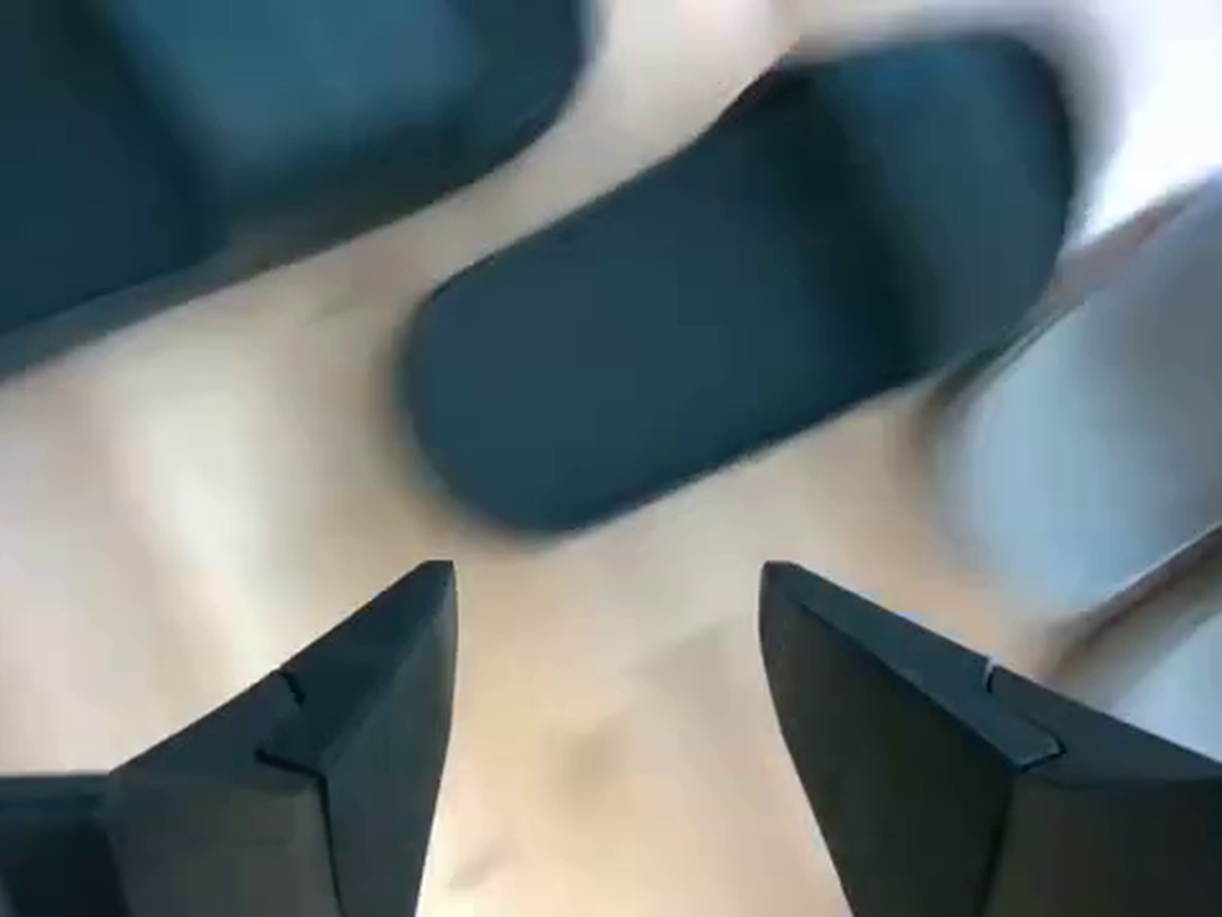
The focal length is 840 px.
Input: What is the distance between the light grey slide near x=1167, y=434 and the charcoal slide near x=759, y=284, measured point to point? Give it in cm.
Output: 13.5 cm
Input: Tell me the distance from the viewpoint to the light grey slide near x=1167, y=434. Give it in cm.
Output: 25.3 cm
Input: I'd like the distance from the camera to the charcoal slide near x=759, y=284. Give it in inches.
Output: 9.5 in
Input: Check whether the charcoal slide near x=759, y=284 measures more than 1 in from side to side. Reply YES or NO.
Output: YES
